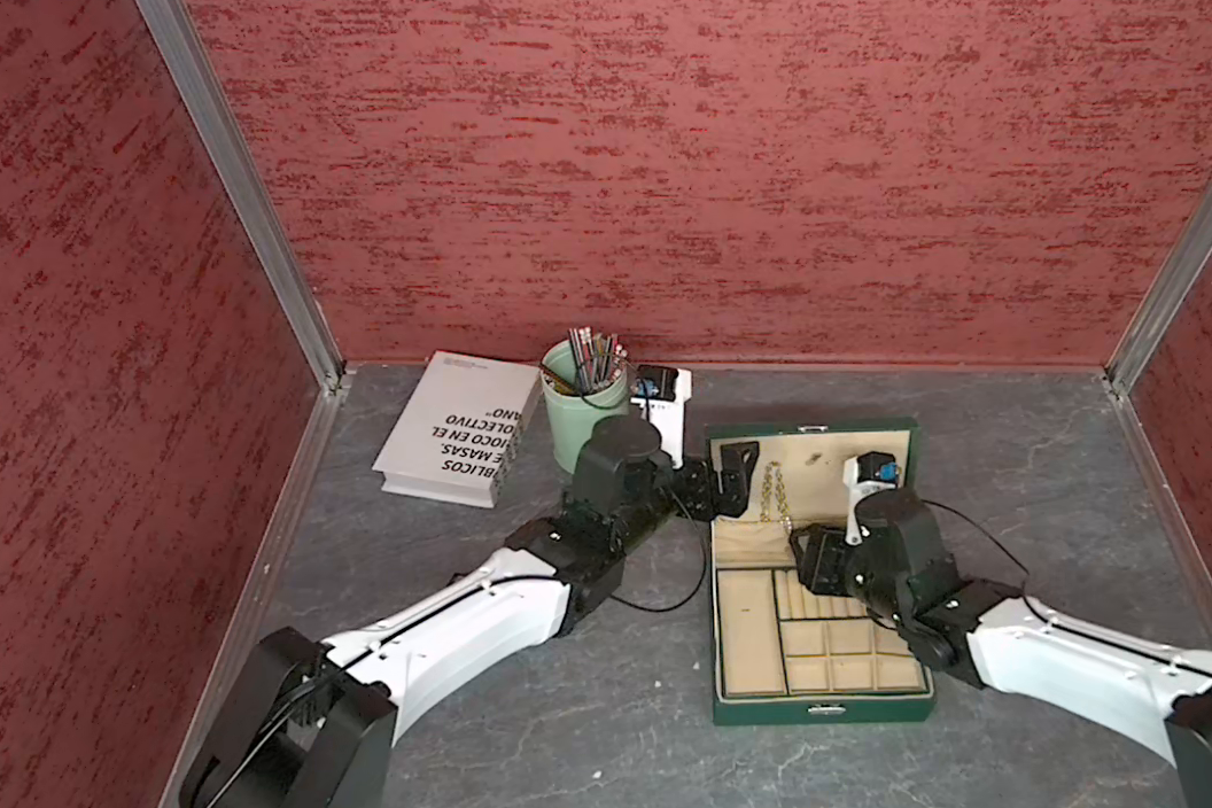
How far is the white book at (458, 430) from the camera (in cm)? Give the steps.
Actual size ≈ 16.4 cm
Opposite edges: (403, 410), (514, 449)
Apparent size = √((514 − 403)² + (449 − 410)²) = 118 px
Focal length ≈ 830 px
Distance = focal length × actual size / apparent size = 830 × 16.4 / 118 = 115.4 cm
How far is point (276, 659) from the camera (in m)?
0.47
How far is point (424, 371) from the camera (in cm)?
117.1
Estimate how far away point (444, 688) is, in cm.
52.9
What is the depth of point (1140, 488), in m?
1.12
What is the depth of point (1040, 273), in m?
1.15
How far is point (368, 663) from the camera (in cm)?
48.1
